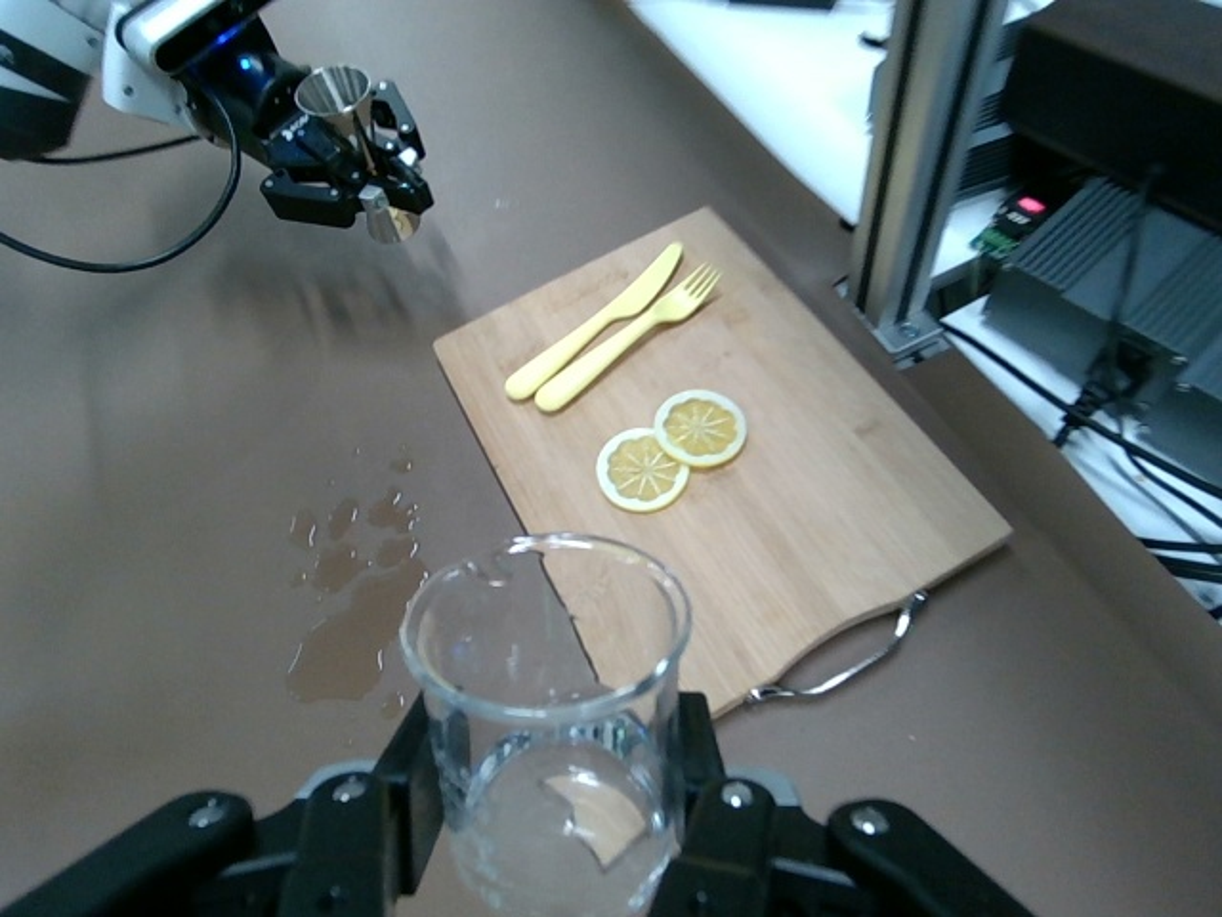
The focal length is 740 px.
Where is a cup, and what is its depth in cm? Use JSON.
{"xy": [545, 640], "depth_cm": 18.0}
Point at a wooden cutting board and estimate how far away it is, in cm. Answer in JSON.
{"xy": [842, 514], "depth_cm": 42.7}
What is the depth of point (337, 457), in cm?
52.6
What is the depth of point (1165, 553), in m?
0.405
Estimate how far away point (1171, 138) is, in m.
0.430
